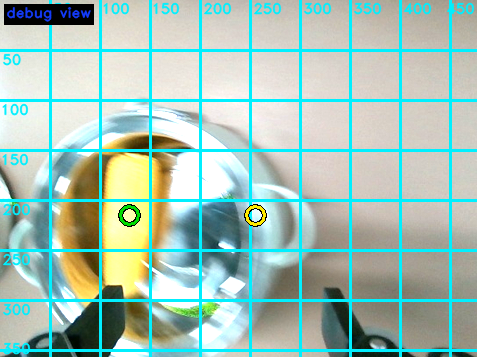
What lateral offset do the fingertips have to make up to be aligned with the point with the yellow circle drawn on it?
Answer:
For the point with the yellow circle drawn on it: 1.8 cm to the right.
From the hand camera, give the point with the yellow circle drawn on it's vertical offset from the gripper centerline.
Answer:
The point with the yellow circle drawn on it is 0.9 cm up.
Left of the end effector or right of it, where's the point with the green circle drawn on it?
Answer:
For the point with the green circle drawn on it, it's left.
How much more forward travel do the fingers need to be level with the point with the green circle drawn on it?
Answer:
19.4 cm forward.
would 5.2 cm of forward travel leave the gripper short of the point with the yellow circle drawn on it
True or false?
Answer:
True.
